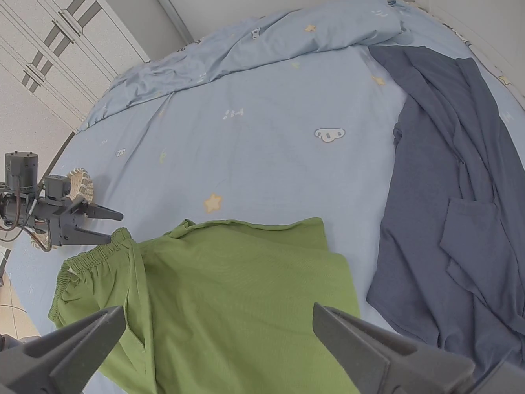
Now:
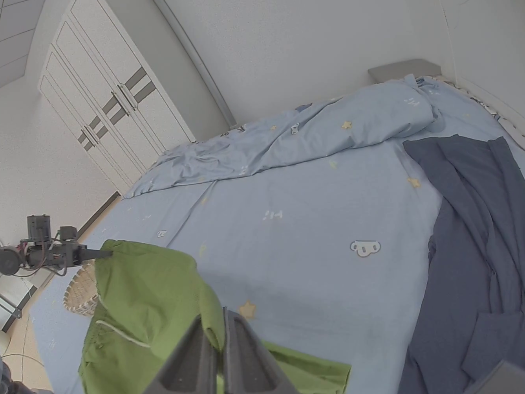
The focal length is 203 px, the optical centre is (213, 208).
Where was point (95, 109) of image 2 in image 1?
[36, 43]
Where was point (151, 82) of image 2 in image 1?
[96, 2]
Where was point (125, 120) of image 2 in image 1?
[70, 50]
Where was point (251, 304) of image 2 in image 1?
[217, 197]
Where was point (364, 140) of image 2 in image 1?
[328, 44]
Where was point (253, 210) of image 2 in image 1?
[213, 112]
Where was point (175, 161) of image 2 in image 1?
[129, 81]
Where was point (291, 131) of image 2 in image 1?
[251, 35]
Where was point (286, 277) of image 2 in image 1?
[249, 166]
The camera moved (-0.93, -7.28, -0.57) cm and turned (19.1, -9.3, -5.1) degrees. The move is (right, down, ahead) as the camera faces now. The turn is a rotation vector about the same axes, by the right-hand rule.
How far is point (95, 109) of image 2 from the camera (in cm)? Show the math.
Match in image 1: (36, 43)
Lens distortion: too large to triangulate
Depth ~ 159.3 cm
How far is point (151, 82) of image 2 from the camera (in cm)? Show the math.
Match in image 1: (96, 2)
Lens distortion: too large to triangulate
Depth ~ 121.8 cm
